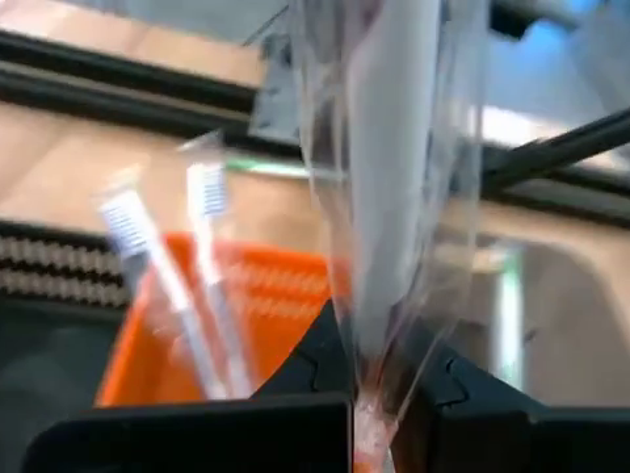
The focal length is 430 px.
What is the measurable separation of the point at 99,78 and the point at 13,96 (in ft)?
0.218

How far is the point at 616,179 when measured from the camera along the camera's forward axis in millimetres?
440

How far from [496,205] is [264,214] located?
8.79 inches

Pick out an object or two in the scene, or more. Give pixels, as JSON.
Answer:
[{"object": "wrapped toothbrush", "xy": [387, 197]}]

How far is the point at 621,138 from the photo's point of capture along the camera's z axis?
338 mm

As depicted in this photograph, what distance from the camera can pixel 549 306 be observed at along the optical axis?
0.270 meters

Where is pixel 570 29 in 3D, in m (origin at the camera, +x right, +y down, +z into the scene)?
(0.379, -0.307, 0.620)

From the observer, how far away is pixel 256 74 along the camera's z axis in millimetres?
449

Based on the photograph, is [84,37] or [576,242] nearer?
[576,242]

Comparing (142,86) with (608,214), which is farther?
(608,214)

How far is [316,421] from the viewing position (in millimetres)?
35

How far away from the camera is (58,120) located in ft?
1.125

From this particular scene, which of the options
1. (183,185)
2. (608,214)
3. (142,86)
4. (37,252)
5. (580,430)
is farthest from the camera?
(608,214)

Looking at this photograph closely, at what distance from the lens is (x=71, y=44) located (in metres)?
0.410

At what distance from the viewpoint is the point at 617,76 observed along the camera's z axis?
2.722 metres

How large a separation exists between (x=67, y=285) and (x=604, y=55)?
3684 millimetres

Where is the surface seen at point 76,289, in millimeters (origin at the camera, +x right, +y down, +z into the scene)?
(-132, 30, 237)

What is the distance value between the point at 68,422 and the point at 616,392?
0.266 m
